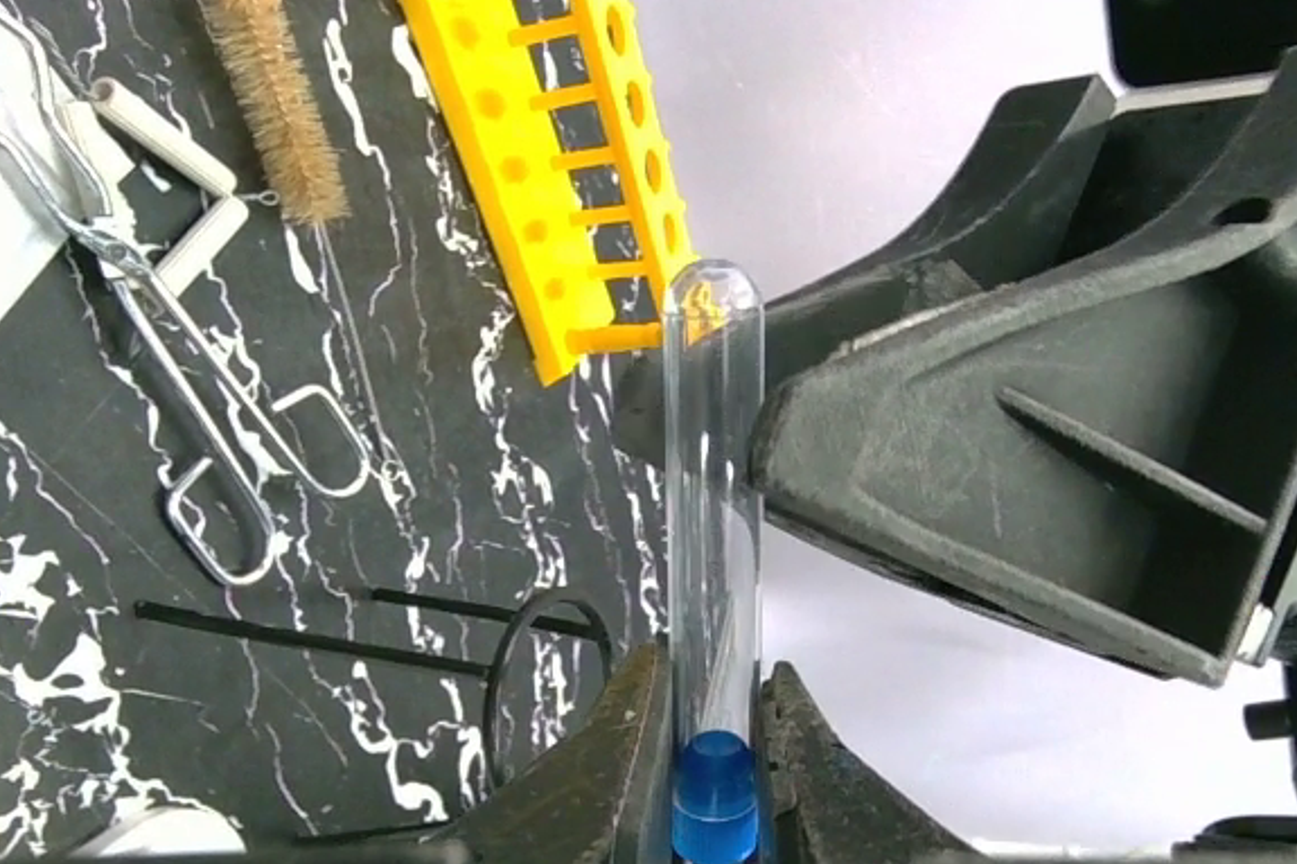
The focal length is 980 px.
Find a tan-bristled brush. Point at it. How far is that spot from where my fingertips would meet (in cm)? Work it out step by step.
Where the fingertips would meet: at (713, 660), depth ≈ 14.9 cm
Tan-bristled brush: at (292, 152), depth ≈ 35.4 cm
Ahead = object depth − fingertip depth = 35.4 − 14.9 = 20.5 cm
Right of the fingertips ≈ -15.8 cm
Down from the fingertips ≈ -16.1 cm
Distance = √(ahead² + right² + down²) = √(20.5² + (-15.8)² + (-16.1)²) = 30.5 cm
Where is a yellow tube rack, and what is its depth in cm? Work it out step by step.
Position in the image: (477, 43)
Opposite edges: (472, 189), (657, 122)
Size in the image = √((657 − 472)² + (189 − 122)²) = 197 px
True size ≈ 9.8 cm
Distance from the camera = focal length × true size / size in the image = 980 × 9.8 / 197 = 48.8 cm
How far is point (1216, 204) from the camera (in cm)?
13.4
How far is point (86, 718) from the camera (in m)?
0.300
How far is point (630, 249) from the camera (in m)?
0.644
